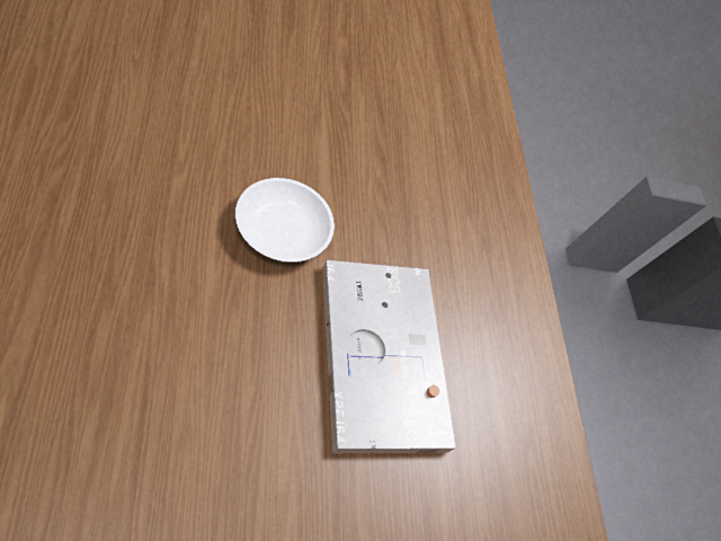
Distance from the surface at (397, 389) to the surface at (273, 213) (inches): 8 inches
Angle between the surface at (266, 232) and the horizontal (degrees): 0 degrees
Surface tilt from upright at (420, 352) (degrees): 90 degrees
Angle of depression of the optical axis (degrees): 55 degrees
